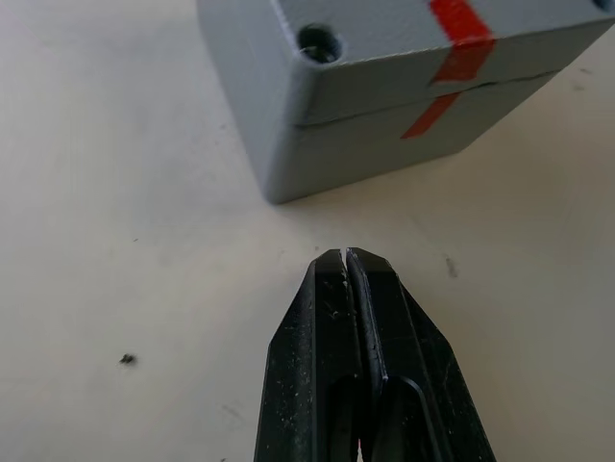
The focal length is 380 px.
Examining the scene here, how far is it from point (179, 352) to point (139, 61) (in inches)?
3.55

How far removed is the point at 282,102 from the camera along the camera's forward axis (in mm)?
72

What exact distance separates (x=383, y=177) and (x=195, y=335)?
0.075m

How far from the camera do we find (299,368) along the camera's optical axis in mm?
62

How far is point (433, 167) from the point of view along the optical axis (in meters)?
0.128

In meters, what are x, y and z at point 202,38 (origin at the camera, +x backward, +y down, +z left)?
(-0.124, -0.063, 0.035)

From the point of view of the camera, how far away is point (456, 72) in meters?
0.076

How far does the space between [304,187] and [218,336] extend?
1.83 inches

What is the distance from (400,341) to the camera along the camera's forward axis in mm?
64

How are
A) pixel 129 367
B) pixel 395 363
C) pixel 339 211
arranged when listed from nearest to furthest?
pixel 395 363, pixel 129 367, pixel 339 211

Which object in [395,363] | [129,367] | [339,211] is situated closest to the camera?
[395,363]

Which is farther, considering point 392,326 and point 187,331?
point 187,331

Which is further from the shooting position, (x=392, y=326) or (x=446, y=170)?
(x=446, y=170)

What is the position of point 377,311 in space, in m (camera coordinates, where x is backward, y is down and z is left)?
(-0.068, 0.015, -0.012)

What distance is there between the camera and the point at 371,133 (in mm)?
89

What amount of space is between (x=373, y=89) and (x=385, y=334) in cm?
4.5

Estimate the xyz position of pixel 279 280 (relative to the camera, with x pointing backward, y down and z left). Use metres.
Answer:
(-0.107, 0.014, 0.008)

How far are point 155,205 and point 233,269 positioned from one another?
0.029 meters

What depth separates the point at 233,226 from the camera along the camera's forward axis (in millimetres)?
109

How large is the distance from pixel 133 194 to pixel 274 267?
4.4 centimetres

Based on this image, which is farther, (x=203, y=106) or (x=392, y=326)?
(x=203, y=106)

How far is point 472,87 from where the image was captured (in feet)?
0.278

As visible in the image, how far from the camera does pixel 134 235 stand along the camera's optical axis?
102 mm
